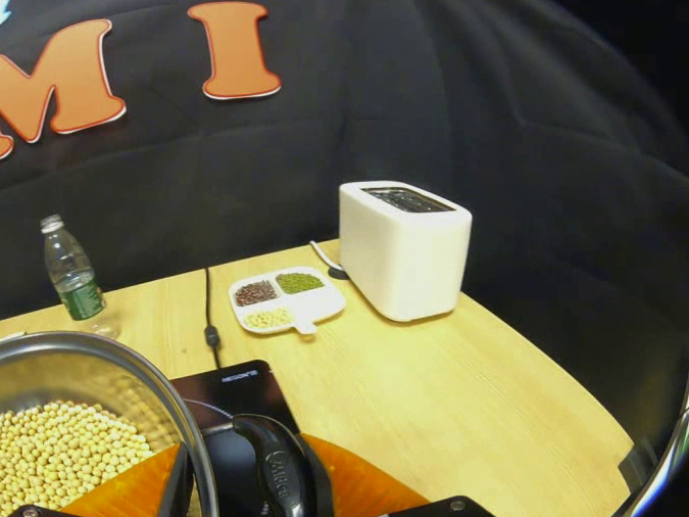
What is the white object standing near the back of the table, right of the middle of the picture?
It looks like a white toaster with a dark slotted top.

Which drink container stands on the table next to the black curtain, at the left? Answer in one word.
Bottle

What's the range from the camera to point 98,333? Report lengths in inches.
14.2 inches

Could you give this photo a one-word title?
Beans

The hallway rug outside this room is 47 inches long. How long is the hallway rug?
47 inches

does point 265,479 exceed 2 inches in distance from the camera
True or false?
True

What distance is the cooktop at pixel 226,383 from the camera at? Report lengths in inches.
10.4 inches

